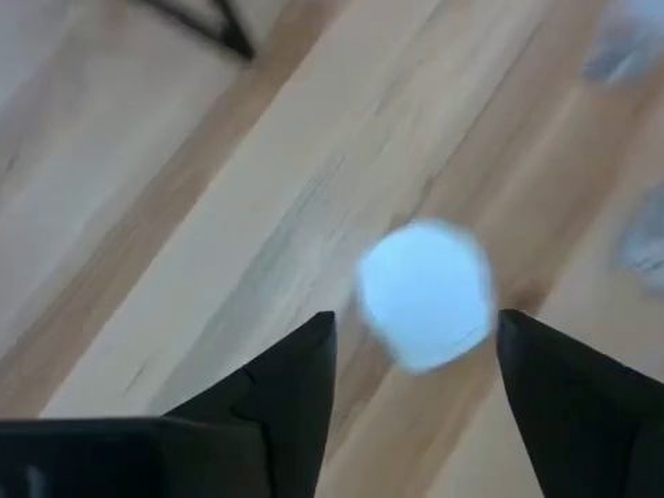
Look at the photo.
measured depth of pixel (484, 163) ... 22.7 cm.
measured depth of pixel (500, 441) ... 20.1 cm.
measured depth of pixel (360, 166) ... 23.7 cm.
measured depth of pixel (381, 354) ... 21.7 cm.
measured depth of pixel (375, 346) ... 21.8 cm.
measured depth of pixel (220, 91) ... 25.8 cm.
